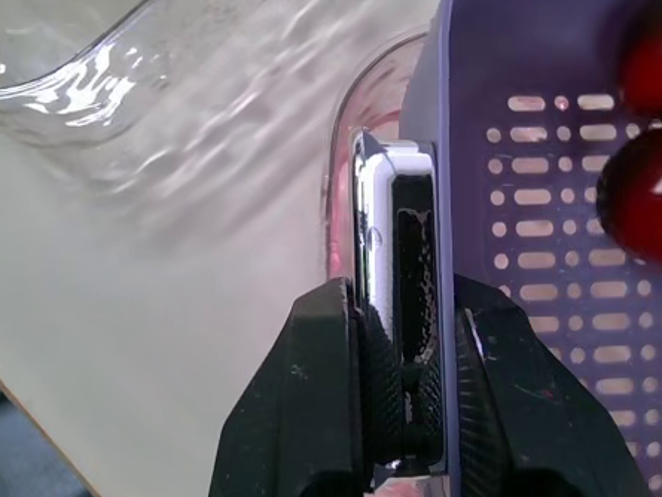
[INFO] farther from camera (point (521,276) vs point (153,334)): Point (153,334).
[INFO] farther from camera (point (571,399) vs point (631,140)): Point (631,140).
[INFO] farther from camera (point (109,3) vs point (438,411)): Point (109,3).
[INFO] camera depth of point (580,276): 5.6 inches.
